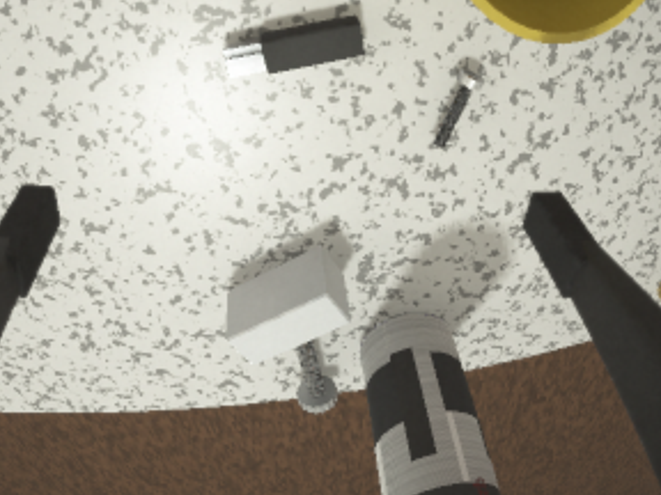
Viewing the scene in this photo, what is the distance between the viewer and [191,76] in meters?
0.223

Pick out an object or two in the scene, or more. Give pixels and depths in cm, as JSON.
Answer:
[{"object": "block", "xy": [288, 305], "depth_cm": 26.5}, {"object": "bolt", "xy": [457, 104], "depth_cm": 23.6}, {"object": "can", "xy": [430, 450], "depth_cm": 25.1}, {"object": "plug", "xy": [297, 46], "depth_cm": 20.8}]

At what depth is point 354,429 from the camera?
74.04 inches

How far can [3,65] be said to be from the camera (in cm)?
20.8

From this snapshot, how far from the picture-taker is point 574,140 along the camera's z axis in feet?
0.866

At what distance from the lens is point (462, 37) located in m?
0.225

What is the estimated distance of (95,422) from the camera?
5.801ft

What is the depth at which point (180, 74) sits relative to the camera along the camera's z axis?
0.726ft

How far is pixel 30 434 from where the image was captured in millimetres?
1814
